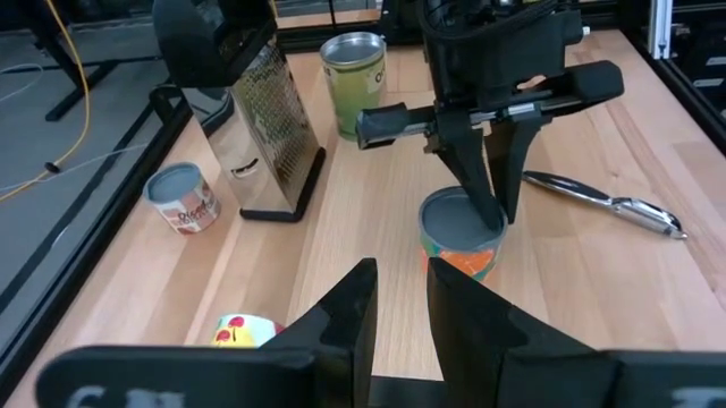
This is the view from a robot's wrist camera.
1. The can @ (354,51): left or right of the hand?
It's left for the can @ (354,51).
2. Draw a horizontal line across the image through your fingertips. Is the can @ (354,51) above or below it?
The can @ (354,51) appears above the fingertips in the image.
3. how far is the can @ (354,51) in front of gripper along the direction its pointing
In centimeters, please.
32.8 centimeters along the approach axis.
